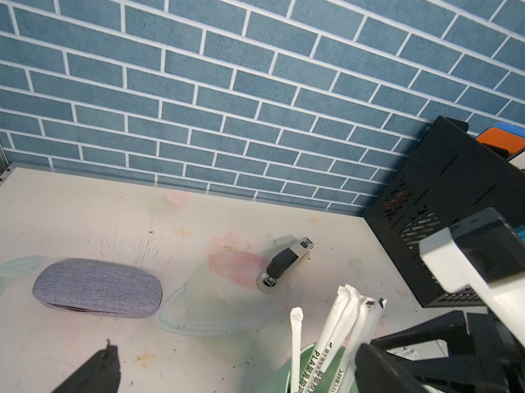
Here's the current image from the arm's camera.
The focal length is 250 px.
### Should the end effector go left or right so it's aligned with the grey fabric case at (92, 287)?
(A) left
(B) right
A

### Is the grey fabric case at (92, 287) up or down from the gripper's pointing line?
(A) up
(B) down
B

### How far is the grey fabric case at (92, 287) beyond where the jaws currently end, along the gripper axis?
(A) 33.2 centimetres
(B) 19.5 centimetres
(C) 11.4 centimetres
B

